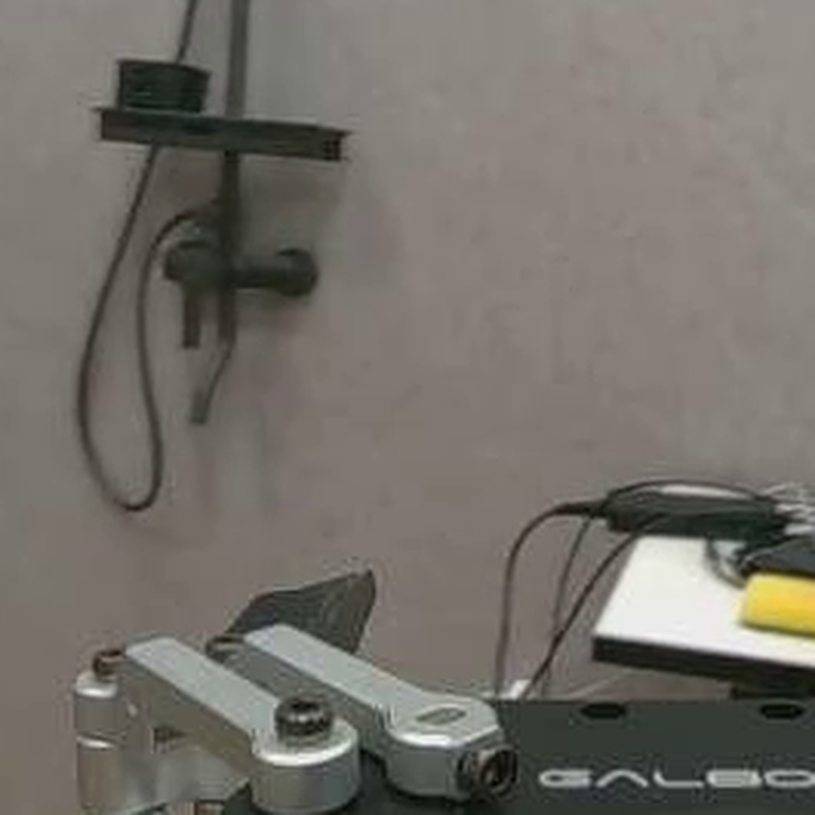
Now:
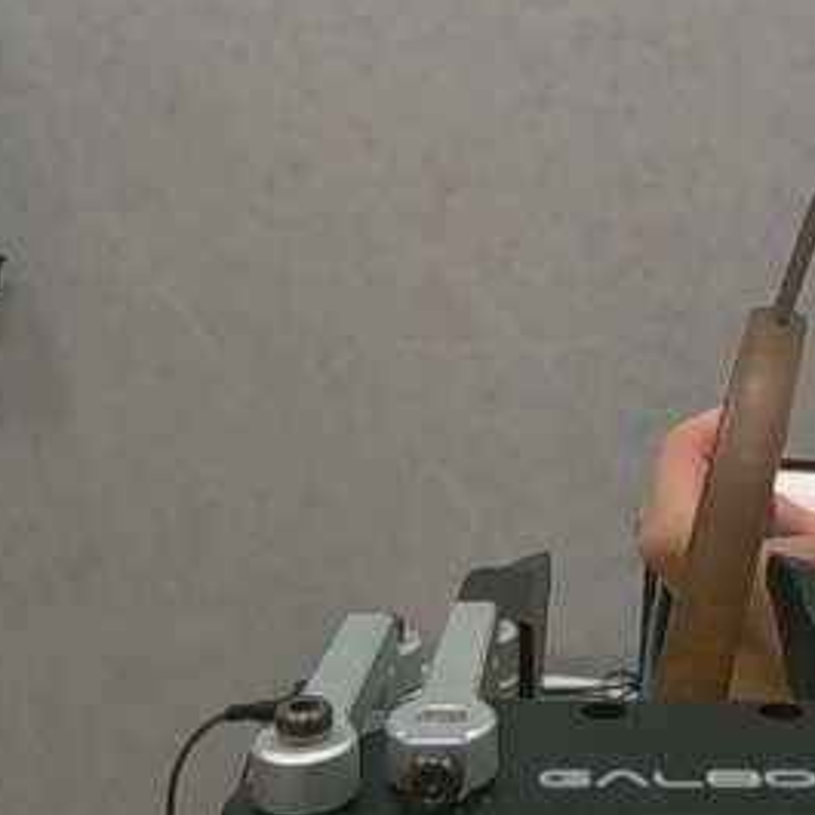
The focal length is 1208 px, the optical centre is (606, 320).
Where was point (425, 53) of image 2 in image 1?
out of view
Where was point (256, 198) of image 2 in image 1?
[560, 82]
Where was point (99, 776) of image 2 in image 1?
[420, 570]
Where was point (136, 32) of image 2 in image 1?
out of view
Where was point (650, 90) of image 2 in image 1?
out of view
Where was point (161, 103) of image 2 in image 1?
out of view
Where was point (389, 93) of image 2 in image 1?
out of view
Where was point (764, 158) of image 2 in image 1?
out of view
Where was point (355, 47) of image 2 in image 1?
out of view
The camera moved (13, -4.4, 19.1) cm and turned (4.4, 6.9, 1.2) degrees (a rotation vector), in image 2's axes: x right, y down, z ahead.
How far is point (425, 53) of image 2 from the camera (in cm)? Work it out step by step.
Match in image 1: out of view, so can't triangulate
Depth ≈ 123.1 cm
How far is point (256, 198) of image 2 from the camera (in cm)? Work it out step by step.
Match in image 1: (560, 82)
Lens distortion: small
Corrected for the turn = (560, 82) rotated by (-4.4, -6.9, -1.2) degrees = (410, 177)
Disparity in x = 410 − 256 = 154 px
Pixels from centre = 410 − 606 = -196 px
Depth = (focal length × move right − pixels from centre × move ahead) / disparity = (1208 × 13 − (-196) × 19.1) / 154 = (15704 − (-3743.6)) / 154 = 19447.6 / 154 = 126.3 cm
